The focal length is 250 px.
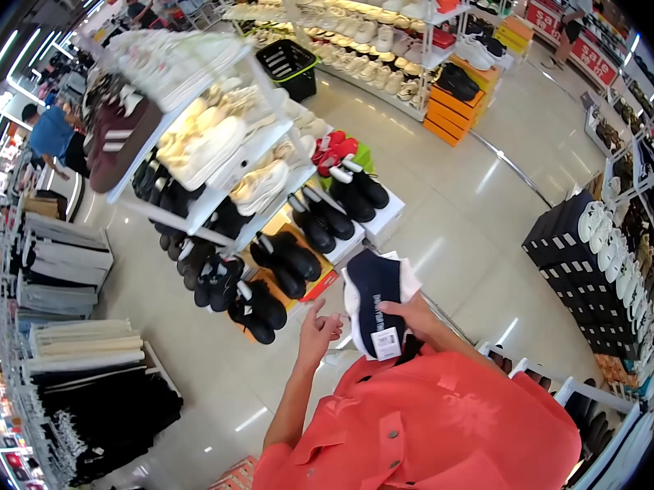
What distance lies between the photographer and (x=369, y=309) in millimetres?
436

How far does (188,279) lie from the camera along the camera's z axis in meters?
1.015

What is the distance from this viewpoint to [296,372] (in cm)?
42.0

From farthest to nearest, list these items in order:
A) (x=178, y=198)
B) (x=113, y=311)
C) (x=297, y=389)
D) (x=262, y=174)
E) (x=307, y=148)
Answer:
1. (x=113, y=311)
2. (x=307, y=148)
3. (x=262, y=174)
4. (x=178, y=198)
5. (x=297, y=389)

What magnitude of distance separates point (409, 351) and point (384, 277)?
17.7 centimetres

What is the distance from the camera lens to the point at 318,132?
3.725 feet

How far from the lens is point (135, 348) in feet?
4.640

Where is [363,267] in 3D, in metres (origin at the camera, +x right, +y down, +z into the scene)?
(0.064, 0.040, 0.437)

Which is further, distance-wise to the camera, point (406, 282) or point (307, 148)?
point (307, 148)

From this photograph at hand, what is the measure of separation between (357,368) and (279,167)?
746mm

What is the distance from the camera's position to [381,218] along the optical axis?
3.554 feet

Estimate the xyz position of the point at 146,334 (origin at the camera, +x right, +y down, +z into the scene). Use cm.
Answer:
(-156.5, 77.5, 166.8)

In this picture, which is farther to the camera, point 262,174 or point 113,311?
point 113,311

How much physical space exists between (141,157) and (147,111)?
10.9cm

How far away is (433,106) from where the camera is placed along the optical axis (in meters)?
1.321

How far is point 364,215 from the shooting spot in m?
1.062

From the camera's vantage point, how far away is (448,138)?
1.477m

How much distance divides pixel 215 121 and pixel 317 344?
27.14 inches

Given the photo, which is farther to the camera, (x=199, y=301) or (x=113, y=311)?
(x=113, y=311)

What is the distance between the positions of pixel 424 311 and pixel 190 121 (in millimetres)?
785

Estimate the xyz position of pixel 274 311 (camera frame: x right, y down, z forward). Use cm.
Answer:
(-22.4, 28.4, 102.7)

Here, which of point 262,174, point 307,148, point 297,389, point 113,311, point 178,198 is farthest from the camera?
point 113,311

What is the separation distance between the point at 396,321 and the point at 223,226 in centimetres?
83.8
